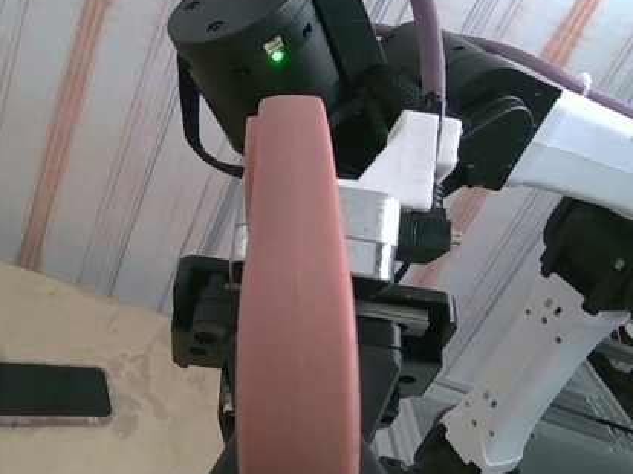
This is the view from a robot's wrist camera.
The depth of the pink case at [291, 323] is 6 cm.
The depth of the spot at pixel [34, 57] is 69 cm.
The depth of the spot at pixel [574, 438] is 97 cm.
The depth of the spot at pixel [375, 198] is 15 cm.
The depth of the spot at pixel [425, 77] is 18 cm.
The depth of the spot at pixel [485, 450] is 54 cm.
